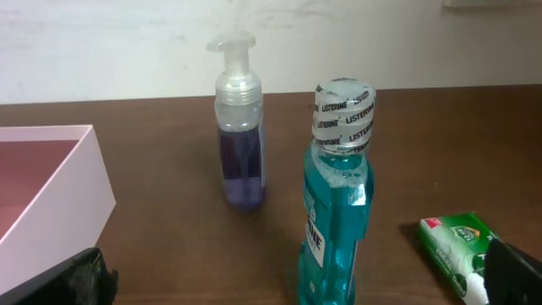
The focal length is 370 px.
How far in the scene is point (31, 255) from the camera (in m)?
0.241

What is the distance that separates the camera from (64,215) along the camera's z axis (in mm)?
281

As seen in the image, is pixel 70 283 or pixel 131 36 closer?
pixel 70 283

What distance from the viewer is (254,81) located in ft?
1.058

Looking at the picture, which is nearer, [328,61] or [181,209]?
[181,209]

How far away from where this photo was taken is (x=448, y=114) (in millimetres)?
551

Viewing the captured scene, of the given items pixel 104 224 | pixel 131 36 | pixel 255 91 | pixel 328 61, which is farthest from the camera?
pixel 328 61

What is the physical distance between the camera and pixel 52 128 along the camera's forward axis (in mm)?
333

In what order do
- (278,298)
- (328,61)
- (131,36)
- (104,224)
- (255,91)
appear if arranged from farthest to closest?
(328,61) → (131,36) → (104,224) → (255,91) → (278,298)

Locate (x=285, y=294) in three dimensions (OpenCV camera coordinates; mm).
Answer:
(12, 110, 287)

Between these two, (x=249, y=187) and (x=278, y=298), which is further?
(x=249, y=187)

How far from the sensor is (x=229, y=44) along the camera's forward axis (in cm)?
32.4

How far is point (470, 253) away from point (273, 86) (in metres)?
0.427

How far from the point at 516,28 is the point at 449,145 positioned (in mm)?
305

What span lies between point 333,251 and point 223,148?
16.7 cm

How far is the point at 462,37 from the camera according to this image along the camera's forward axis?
0.603 meters

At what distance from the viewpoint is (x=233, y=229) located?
1.148 ft

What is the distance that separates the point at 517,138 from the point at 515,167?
0.081 meters

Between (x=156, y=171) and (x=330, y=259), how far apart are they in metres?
0.282

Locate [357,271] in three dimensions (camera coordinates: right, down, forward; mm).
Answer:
(72, 99, 304)

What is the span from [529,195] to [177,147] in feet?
1.358

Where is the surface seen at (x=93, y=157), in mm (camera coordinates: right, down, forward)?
(-161, 4, 335)

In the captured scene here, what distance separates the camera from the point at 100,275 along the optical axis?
0.092 m
